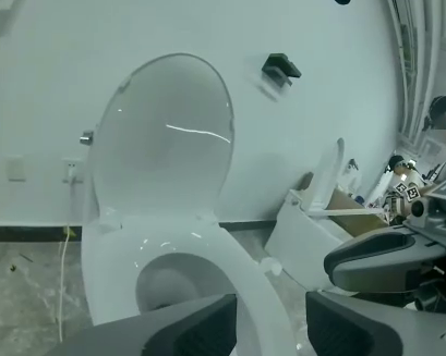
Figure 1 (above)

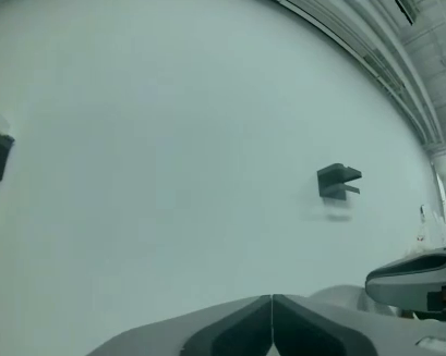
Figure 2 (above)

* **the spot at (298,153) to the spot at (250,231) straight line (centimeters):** 32.8
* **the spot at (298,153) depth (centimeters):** 53.4
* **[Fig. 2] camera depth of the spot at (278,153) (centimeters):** 50.7
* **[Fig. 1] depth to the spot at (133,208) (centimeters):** 39.4
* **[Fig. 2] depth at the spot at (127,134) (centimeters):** 39.7
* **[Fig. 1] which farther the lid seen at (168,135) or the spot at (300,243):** spot at (300,243)
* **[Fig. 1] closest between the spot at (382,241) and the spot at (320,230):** spot at (382,241)
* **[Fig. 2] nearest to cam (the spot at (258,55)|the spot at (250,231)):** spot at (250,231)
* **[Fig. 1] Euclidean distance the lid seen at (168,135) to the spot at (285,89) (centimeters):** 74.0
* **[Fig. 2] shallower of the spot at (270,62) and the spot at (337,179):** spot at (337,179)
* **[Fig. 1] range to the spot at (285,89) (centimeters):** 83.6
